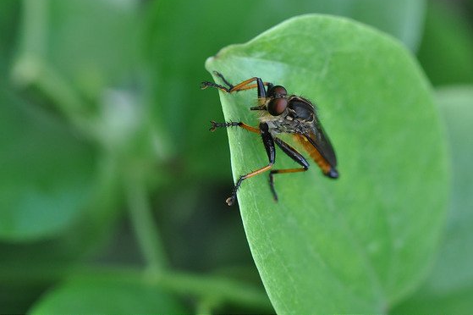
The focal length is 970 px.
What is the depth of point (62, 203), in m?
0.148
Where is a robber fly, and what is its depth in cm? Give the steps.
Pixel: (277, 124)
Edge pixels: (215, 71), (335, 178)
Apparent size = √((335 − 215)² + (178 − 71)²) = 161 px
Real size ≈ 2.1 cm
Depth = focal length × real size ÷ apparent size = 970 × 2.1 ÷ 161 = 12.7 cm
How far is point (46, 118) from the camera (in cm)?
15.9
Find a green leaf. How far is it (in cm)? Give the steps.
Pixel: (374, 168)
Edge pixels: (323, 15), (356, 310)
Apparent size = √((356 − 323)² + (310 − 15)²) = 297 px
Real size ≈ 3.8 cm
Depth = focal length × real size ÷ apparent size = 970 × 3.8 ÷ 297 = 12.4 cm
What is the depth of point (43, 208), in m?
0.145
